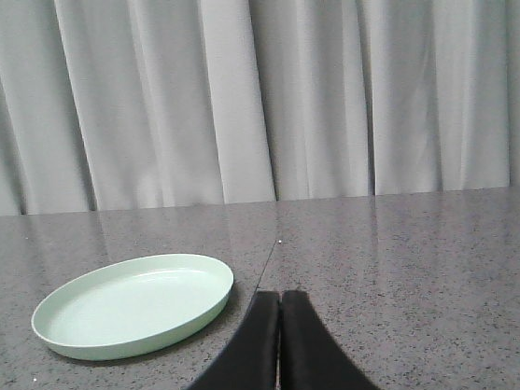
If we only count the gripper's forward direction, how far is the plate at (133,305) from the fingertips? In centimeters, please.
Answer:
About 30.1 cm along the axis.
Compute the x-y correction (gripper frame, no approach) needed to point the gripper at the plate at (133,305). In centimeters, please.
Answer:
Move 14.6 cm to the left and 18.8 cm down.
